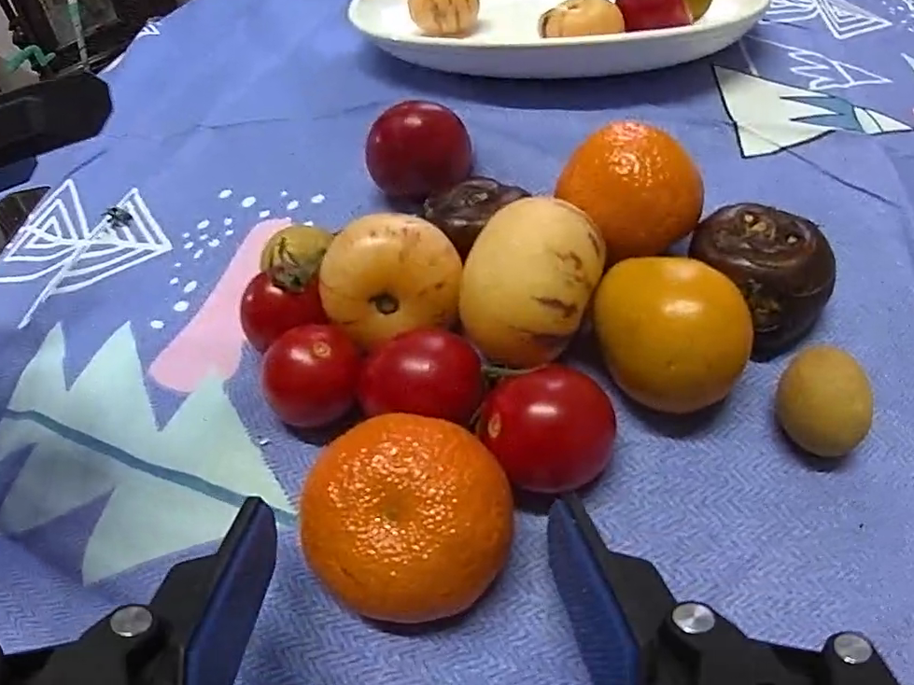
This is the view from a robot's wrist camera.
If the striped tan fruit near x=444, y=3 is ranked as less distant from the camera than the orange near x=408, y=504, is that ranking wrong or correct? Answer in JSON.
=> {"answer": "wrong"}
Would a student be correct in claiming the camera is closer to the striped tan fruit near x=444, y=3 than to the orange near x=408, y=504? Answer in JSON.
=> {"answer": "no"}
